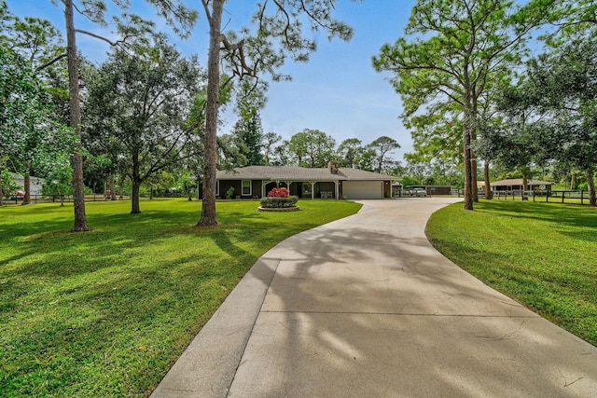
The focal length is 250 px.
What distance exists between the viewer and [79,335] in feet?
7.52

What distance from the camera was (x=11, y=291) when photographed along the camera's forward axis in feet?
11.0

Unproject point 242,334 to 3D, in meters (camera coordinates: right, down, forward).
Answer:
(-0.51, 1.23, 2.29)

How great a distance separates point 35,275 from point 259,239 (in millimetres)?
4102

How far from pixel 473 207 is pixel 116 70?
20303 millimetres

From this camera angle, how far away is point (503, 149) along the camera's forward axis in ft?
32.0

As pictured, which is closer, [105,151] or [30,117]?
[30,117]

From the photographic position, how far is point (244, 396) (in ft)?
5.15

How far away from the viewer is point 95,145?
38.5ft

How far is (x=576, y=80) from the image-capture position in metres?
8.02

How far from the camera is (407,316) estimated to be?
8.50 ft

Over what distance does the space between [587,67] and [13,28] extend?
76.4 feet

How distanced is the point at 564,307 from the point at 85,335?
4.85 metres

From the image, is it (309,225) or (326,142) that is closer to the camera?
(309,225)

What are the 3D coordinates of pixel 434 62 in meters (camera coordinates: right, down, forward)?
(7.43, -7.46, 13.80)

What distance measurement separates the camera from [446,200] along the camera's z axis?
77.3 feet

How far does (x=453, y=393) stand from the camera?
1578 millimetres

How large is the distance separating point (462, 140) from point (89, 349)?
74.6 ft

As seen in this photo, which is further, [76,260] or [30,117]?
[76,260]

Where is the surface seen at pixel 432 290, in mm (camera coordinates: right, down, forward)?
(1721, 1175, 3238)

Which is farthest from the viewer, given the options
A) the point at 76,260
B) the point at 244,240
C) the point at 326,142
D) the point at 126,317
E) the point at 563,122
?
the point at 326,142

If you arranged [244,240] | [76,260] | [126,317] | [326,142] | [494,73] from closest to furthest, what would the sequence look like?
[126,317], [76,260], [244,240], [494,73], [326,142]

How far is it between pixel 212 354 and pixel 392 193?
31187 millimetres
